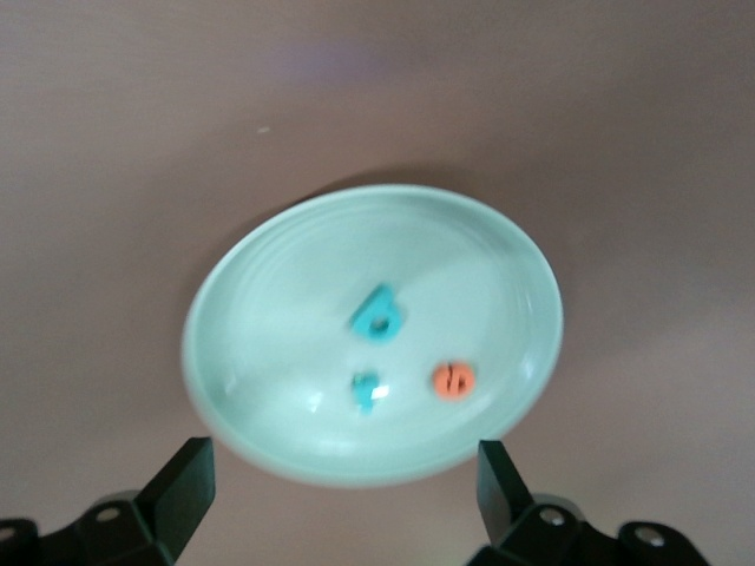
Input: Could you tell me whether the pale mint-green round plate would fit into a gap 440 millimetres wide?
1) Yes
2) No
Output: 1
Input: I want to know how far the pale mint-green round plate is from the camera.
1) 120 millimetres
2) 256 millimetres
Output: 2
